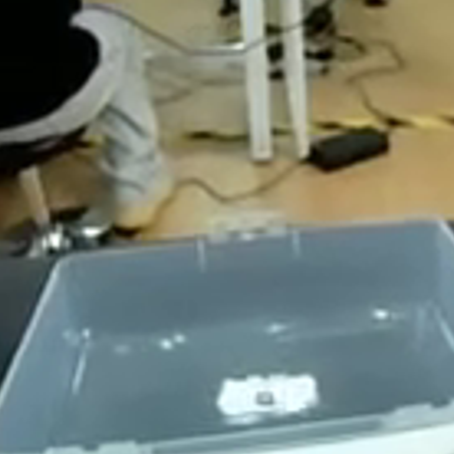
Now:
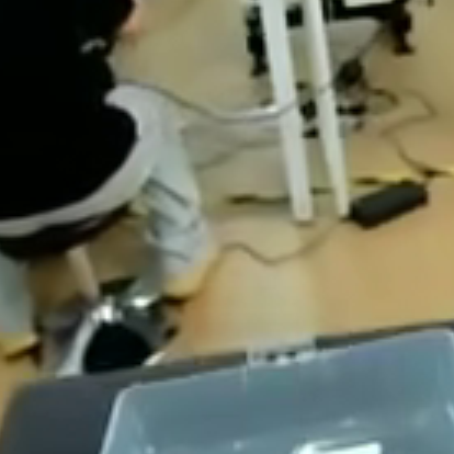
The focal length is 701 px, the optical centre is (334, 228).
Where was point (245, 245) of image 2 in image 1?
[200, 181]
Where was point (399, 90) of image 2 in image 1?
[368, 39]
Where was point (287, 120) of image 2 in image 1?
[253, 57]
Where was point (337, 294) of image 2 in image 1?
hidden
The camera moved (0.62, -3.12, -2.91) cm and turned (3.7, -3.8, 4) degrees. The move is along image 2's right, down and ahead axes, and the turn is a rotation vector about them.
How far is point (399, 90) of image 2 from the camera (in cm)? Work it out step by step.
Same point in image 1: (368, 39)
Lens distortion: too large to triangulate
Depth by eye ≈ 255.2 cm
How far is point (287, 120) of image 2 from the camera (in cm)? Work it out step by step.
Same point in image 1: (253, 57)
Lens distortion: too large to triangulate
Depth by eye ≈ 171.0 cm
